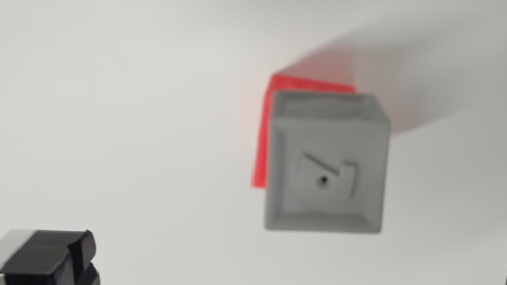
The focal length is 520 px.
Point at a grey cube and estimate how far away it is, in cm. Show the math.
Location: (325, 162)
Edges: (269, 159), (386, 165)
Apparent span = √((386 - 269)² + (165 - 159)²) = 117 px
True span ≈ 5.1 cm
Distance = focal length · true span / apparent span = 520 · 5.1 / 117 = 22.7 cm
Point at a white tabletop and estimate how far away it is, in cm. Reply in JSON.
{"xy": [110, 16], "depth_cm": 31.6}
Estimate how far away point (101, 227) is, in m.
0.358
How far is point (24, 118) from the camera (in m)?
0.335
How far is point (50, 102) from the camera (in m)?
0.332
